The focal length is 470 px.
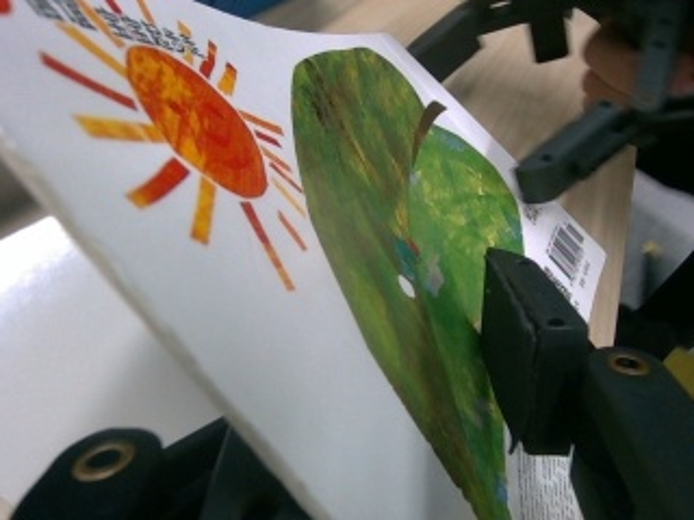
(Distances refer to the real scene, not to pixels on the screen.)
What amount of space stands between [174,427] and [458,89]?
0.206 m

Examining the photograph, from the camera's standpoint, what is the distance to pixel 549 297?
0.079m

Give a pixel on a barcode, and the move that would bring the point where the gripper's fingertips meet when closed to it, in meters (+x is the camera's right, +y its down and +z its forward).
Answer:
(571, 248), offset (0.077, -0.013, 0.082)

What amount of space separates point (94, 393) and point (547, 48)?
0.226m

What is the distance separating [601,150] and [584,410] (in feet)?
0.367

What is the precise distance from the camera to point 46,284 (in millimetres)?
125

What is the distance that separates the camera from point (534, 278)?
87 millimetres

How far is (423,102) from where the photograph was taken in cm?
16.6

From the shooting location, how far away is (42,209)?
0.445 feet

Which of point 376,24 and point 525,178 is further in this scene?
point 376,24

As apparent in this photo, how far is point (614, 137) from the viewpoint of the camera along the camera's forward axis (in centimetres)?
14.8

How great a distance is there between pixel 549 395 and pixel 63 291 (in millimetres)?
118

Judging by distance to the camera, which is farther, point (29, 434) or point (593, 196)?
point (593, 196)

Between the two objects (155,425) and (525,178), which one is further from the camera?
(525,178)

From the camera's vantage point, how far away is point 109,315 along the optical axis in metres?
0.126

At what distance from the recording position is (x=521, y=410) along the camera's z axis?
2.90 inches

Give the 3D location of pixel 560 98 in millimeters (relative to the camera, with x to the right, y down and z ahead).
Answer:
(131, -99, 277)

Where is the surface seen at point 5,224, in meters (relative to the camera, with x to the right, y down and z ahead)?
(-0.089, -0.009, 0.131)
